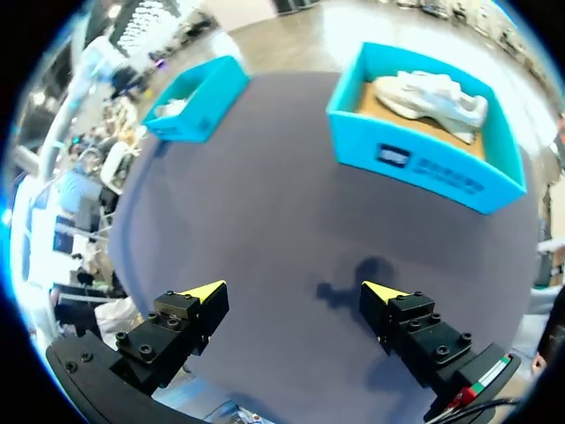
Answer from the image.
<question>In terms of distance from the camera, does pixel (x=282, y=303) exceed pixel (x=293, y=162)? Answer yes or no.</question>
<answer>No.</answer>
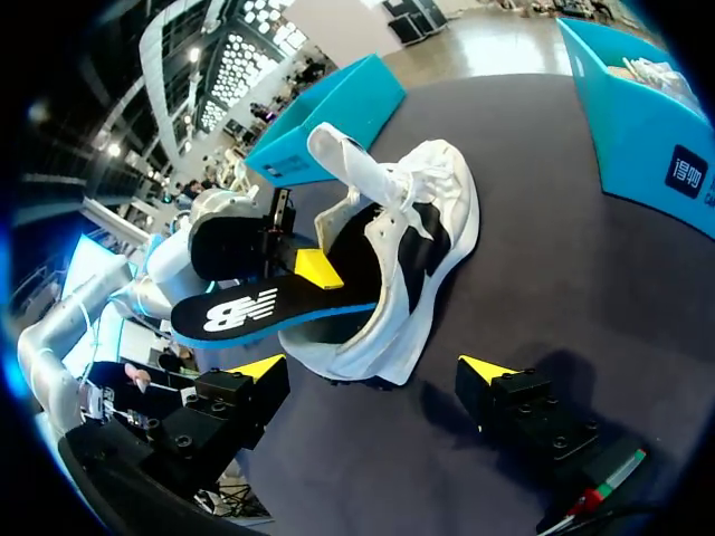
<question>In terms of distance from the camera, does pixel (x=275, y=336) exceed pixel (x=345, y=327)? Answer yes or no.</question>
<answer>Yes.</answer>
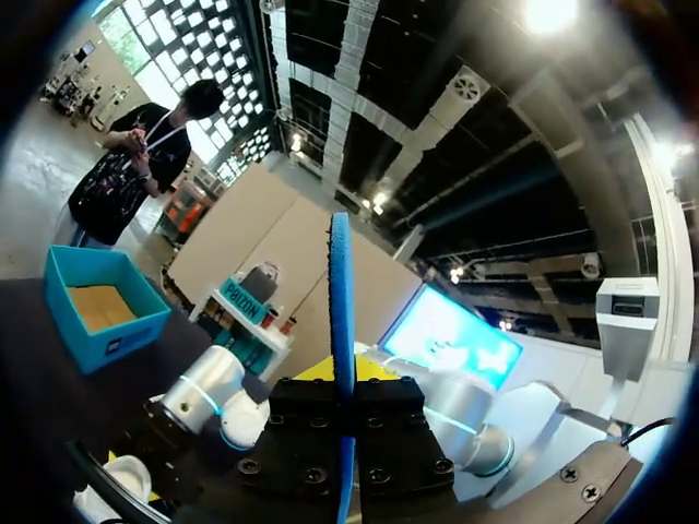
<question>In terms of distance from the camera, does pixel (x=259, y=301) exceed pixel (x=372, y=301)? Answer yes or no.</question>
<answer>No.</answer>
